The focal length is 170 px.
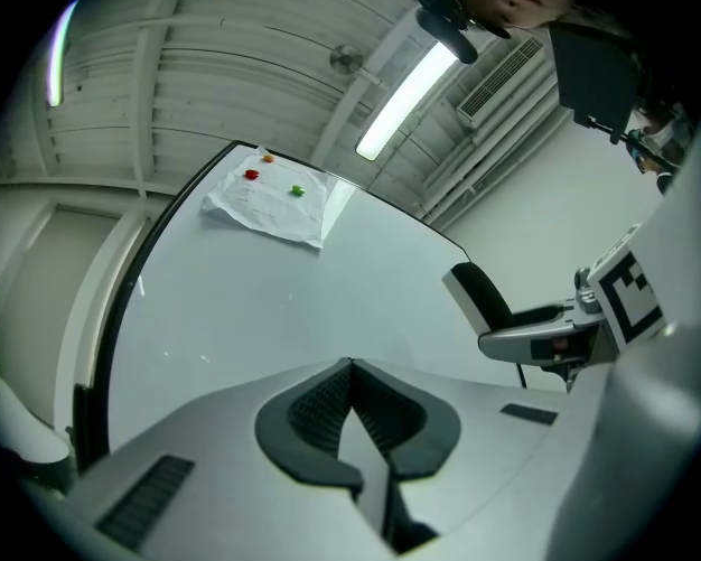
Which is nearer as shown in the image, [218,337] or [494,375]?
[218,337]

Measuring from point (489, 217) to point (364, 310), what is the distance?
6.784 feet

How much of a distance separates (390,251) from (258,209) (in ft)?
0.965

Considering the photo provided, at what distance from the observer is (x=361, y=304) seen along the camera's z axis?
10.32 inches

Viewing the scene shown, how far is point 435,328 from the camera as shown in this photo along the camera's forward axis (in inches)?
13.15

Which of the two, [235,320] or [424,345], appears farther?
[424,345]

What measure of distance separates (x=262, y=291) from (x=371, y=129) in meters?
1.394

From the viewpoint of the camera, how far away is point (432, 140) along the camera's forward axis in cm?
131.2

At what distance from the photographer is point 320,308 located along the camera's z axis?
221 millimetres

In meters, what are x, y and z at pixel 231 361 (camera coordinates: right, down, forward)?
(-0.116, 0.079, 0.136)

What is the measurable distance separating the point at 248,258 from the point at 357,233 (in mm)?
233

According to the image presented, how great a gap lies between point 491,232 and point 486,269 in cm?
40.9

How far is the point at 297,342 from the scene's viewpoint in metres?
0.182

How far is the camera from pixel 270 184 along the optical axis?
30.0cm

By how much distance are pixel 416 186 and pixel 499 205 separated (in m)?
0.978

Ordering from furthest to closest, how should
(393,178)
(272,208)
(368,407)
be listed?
(393,178)
(272,208)
(368,407)

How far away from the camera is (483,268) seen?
1.503m

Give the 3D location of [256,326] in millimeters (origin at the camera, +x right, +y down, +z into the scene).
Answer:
(-102, 50, 167)

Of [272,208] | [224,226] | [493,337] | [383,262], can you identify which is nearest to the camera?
[493,337]

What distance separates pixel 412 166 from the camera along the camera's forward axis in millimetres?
1558

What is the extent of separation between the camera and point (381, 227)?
1.448 feet

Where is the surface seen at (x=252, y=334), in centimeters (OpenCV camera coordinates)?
(-10.4, 5.7, 16.0)

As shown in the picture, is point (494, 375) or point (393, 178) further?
point (393, 178)
